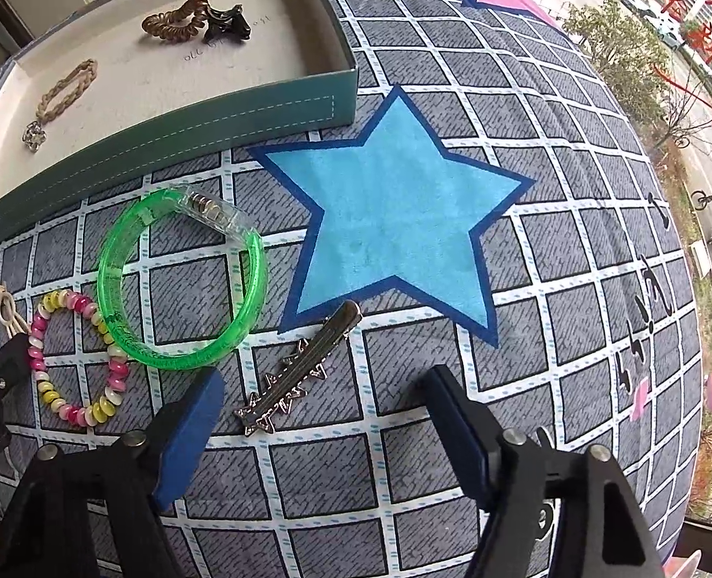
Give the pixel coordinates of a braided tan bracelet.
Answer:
(64,90)

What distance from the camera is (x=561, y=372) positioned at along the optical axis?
4.55 inches

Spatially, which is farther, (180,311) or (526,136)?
(526,136)

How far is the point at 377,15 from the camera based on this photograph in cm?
15.4

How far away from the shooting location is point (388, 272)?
11.9 centimetres

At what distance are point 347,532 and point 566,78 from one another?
0.28m

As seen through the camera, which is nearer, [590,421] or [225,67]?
[590,421]

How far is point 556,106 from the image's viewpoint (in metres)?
0.15

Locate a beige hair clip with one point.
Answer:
(8, 315)

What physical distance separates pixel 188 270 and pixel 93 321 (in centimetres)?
4.9

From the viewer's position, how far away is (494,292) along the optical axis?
0.394 ft

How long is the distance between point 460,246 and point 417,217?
20 millimetres

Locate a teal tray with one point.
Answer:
(203, 122)

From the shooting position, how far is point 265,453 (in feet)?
0.33

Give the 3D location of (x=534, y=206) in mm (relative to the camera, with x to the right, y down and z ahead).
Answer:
(82, -37, 130)

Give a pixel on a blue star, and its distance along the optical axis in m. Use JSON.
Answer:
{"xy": [396, 210], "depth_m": 0.124}

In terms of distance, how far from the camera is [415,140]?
0.13m

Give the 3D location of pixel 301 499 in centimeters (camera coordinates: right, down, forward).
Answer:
(-1.7, 7.5, 9.9)

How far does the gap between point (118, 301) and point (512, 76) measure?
9.22 inches

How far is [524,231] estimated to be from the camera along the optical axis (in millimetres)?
127

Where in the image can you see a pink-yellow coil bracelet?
[75,355]

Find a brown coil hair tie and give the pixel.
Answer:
(174, 23)

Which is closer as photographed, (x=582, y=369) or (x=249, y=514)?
(x=249, y=514)
